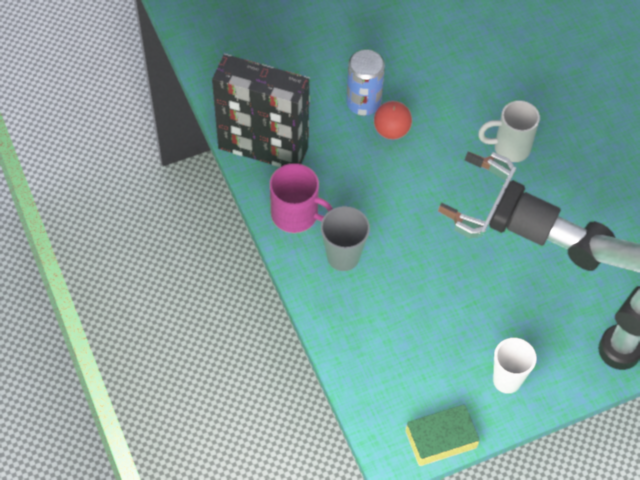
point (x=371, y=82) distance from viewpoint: 238 cm
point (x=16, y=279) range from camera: 301 cm
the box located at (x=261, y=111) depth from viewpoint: 228 cm
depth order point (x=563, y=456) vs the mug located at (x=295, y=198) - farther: point (x=563, y=456)
